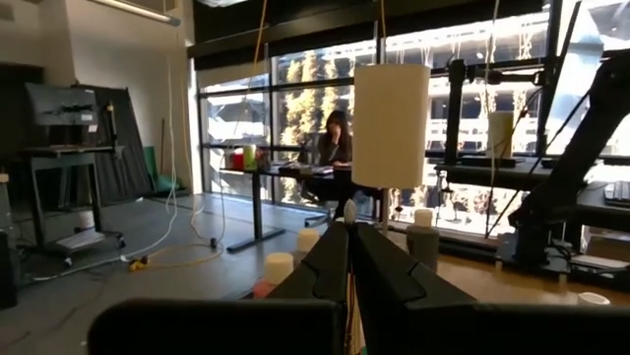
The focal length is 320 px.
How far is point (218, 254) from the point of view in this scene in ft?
9.290

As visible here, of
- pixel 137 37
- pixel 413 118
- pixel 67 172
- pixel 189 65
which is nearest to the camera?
pixel 413 118

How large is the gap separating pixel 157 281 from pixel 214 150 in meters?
2.779

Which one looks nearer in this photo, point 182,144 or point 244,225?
point 244,225

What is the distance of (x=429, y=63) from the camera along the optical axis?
10.558 feet

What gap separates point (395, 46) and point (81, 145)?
3.115 meters

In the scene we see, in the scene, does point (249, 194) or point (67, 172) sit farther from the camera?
point (249, 194)

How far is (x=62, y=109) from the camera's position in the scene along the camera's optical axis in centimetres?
248.5

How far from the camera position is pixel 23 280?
2.296 metres

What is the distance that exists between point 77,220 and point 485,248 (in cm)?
386.6

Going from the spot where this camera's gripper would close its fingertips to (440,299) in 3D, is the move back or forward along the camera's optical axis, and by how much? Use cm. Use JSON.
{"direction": "back", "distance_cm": 5.1}

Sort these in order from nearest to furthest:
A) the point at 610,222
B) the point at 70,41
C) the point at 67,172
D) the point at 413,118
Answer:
the point at 413,118 < the point at 610,222 < the point at 67,172 < the point at 70,41

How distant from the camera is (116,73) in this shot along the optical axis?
4.240 m

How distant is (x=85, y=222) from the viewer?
305.3cm

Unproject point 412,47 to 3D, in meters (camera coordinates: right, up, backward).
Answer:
(0.981, 1.371, -3.277)

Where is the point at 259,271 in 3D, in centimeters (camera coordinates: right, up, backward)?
(-46.2, -71.6, -251.1)

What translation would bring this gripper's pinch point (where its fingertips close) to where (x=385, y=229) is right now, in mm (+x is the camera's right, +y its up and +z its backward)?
(147, -94, -633)

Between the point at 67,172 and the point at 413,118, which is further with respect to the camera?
the point at 67,172

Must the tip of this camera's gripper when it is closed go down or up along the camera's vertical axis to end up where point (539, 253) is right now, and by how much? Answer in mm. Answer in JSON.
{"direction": "down", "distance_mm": 127}

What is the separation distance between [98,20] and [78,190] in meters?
2.218

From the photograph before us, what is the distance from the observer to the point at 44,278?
2.327m

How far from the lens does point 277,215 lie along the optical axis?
13.055ft

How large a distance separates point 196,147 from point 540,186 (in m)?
4.866

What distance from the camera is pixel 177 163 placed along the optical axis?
16.042 ft

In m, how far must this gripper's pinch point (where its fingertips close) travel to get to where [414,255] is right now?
0.410

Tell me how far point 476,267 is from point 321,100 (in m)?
3.333

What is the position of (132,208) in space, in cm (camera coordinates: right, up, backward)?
(-255.0, -38.2, -434.9)
